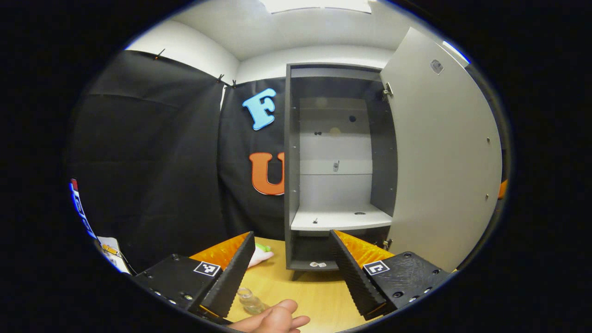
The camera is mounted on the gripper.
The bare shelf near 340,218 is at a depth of 0.42 meters.
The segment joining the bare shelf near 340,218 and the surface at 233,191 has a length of 0.68 meters.
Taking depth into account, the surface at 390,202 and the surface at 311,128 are 0.45 meters apart.
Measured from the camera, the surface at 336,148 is 0.60 meters away.
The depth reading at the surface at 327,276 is 0.44 meters.
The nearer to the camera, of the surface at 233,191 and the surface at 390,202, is the surface at 390,202.
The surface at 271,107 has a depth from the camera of 0.88 meters.
